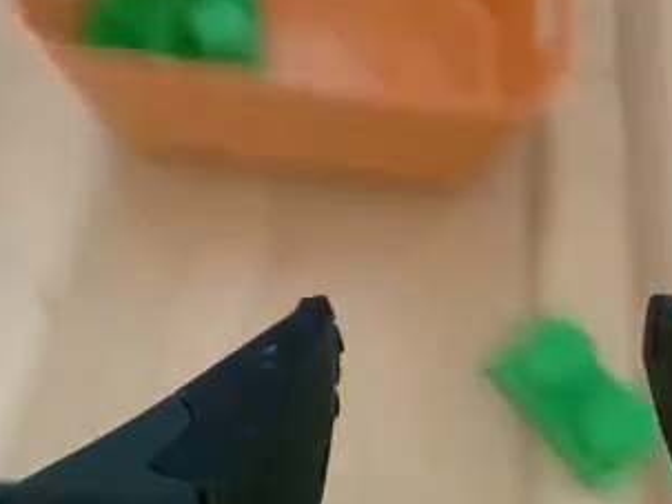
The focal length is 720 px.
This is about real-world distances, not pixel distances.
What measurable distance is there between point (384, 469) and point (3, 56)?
0.812 feet

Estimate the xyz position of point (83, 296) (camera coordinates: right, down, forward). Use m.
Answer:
(-0.097, 0.017, 0.295)

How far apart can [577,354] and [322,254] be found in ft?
0.364

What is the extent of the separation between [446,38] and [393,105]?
118 mm

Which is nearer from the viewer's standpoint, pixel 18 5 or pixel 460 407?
pixel 18 5

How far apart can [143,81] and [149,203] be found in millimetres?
68

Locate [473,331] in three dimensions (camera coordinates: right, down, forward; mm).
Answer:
(57, 33, 292)

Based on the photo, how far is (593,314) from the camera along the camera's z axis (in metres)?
0.296

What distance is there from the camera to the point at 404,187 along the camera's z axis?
0.318m

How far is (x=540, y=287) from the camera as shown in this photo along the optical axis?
0.300 meters

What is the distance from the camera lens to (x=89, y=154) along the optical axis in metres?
0.320

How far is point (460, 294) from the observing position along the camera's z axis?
298 millimetres

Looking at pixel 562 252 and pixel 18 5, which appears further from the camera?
pixel 562 252

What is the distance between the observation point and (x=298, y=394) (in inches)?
3.31

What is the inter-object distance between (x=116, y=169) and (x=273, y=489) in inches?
10.30

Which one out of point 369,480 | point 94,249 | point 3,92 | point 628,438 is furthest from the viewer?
point 3,92

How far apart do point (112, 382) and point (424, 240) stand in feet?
0.440

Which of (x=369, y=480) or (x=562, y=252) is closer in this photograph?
(x=369, y=480)

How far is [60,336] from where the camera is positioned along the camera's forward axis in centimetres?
28.8

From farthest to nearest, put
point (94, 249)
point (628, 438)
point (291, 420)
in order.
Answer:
point (94, 249), point (628, 438), point (291, 420)

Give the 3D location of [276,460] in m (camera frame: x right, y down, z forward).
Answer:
(-0.006, 0.022, 0.078)

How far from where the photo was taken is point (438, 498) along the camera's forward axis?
0.266 m

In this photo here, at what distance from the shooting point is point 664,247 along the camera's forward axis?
310 millimetres
